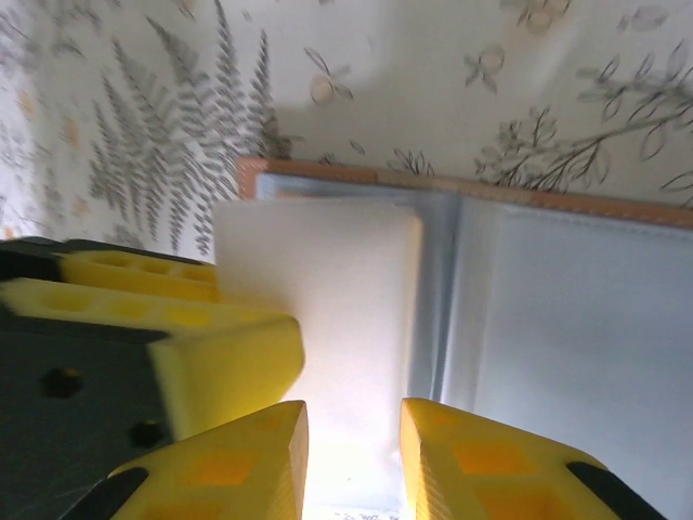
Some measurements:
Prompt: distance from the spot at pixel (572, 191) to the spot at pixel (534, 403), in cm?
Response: approx 5.2 centimeters

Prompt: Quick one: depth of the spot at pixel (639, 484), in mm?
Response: It's roughly 94 millimeters from the lens.

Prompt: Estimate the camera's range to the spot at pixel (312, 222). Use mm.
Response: Its depth is about 106 millimeters.

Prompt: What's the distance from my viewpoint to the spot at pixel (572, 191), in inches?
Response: Close to 3.8 inches.

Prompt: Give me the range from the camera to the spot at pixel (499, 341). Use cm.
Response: Its depth is about 10.4 centimeters.

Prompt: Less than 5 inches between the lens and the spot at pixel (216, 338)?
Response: Yes

